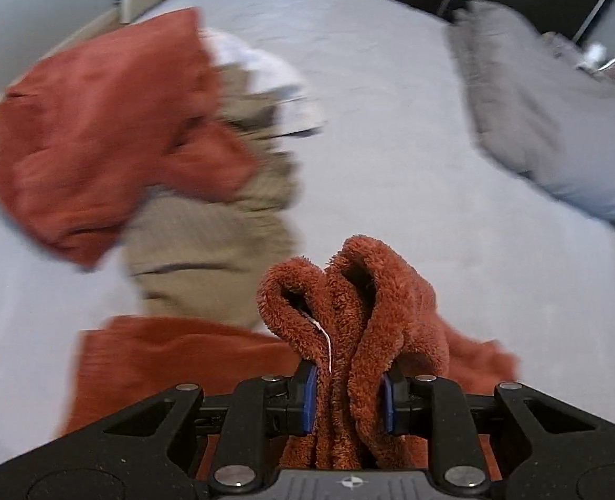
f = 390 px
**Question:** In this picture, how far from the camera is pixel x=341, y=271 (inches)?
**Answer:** 4.8 inches

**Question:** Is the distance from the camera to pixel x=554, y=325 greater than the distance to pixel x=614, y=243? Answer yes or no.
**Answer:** no

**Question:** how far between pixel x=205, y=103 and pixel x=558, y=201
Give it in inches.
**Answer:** 29.9 inches

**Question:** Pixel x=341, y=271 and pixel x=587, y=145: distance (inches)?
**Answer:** 35.9 inches

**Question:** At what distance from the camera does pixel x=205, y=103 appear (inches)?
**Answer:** 18.7 inches

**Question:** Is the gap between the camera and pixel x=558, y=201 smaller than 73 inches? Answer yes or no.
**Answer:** yes

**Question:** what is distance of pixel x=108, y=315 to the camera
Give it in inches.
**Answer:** 15.3 inches

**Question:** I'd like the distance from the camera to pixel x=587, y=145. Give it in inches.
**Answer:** 28.3 inches

